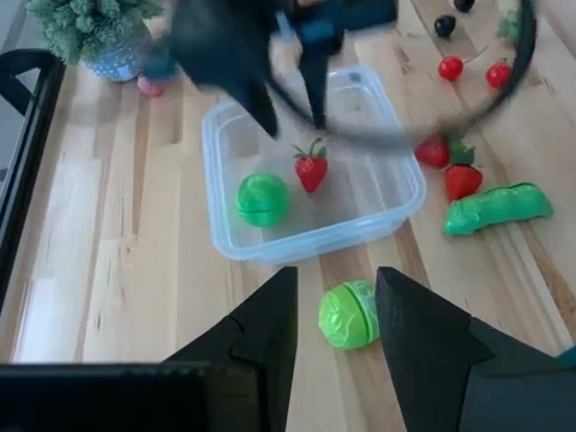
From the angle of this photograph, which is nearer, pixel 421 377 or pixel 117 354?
pixel 421 377

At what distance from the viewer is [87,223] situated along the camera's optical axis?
43.5 centimetres

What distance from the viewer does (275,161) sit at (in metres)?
0.425

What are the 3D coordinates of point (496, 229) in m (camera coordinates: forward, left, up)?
(0.331, -0.183, -0.012)

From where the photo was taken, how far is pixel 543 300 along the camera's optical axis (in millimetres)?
293

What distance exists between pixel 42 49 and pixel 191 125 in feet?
0.914

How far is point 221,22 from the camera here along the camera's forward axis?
9.25 inches

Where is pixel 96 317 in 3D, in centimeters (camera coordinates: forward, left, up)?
(37.3, 18.0, -9.6)

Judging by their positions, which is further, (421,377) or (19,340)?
(19,340)

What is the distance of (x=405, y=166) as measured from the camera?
0.319 meters

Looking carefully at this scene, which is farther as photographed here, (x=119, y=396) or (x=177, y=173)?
(x=177, y=173)

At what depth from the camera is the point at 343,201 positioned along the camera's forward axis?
37.8 cm

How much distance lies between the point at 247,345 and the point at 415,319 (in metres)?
0.034

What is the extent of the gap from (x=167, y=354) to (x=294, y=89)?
0.277 metres

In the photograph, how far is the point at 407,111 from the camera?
42.3cm

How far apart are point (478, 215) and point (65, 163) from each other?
0.470m

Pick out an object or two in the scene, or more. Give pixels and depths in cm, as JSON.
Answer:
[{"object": "tupperware", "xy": [312, 191], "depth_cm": 38.4}, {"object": "green ball", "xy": [345, 315], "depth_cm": 28.8}]

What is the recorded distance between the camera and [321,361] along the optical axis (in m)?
0.308
